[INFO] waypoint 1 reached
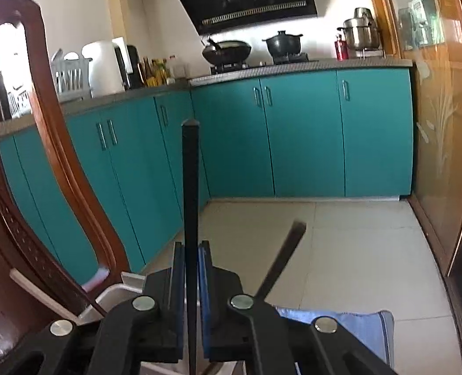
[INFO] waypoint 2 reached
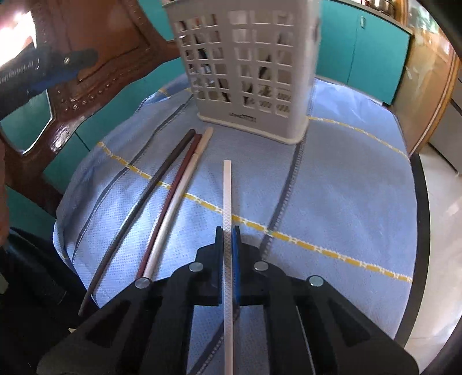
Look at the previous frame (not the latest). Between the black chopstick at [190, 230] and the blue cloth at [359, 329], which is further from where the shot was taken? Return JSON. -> {"answer": "blue cloth"}
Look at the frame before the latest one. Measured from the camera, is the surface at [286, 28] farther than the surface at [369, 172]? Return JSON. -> {"answer": true}
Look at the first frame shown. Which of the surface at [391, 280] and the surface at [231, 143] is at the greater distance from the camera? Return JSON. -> {"answer": "surface at [231, 143]"}
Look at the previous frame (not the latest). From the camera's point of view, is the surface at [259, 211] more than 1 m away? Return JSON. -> {"answer": true}
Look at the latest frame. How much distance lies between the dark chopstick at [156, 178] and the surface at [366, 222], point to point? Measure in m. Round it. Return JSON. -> {"answer_m": 0.2}
